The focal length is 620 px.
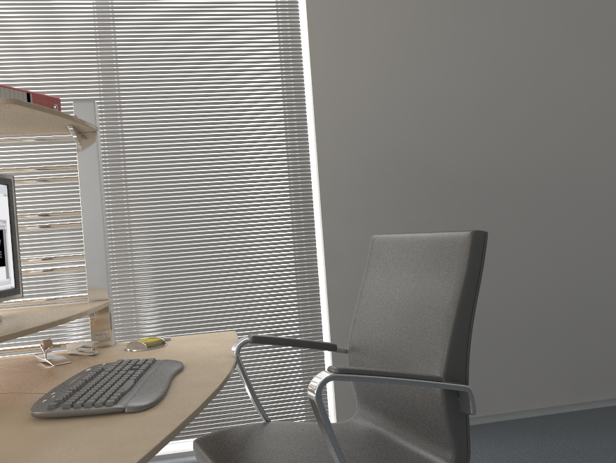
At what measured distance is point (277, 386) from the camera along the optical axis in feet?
10.3

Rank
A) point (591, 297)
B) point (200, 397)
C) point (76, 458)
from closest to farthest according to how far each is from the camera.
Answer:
point (76, 458) → point (200, 397) → point (591, 297)

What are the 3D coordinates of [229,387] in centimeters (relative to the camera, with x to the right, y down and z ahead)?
(-39, 78, 308)

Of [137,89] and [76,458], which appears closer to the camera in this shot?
[76,458]

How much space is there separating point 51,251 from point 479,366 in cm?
223

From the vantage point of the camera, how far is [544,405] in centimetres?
332

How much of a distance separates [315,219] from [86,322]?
48.9 inches

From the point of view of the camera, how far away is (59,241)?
2948mm

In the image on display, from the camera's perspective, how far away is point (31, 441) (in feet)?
3.66

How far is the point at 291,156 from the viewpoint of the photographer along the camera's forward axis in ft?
10.3

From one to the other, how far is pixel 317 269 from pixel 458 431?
1776 mm

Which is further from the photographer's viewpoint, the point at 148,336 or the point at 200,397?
the point at 148,336

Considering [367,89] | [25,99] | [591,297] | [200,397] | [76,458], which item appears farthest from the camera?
[591,297]

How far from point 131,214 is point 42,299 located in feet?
3.20

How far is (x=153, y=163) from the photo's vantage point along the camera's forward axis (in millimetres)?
3028

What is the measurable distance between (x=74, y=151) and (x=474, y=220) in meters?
2.05

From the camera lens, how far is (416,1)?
3210 millimetres

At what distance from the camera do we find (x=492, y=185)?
10.7 ft

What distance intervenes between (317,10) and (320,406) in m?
2.37

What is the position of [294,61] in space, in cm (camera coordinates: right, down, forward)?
(-7, -87, 316)

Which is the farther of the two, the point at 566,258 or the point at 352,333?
the point at 566,258

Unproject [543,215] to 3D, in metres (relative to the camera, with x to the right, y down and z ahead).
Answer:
(1.27, -0.09, 3.33)

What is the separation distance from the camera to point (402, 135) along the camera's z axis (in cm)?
319
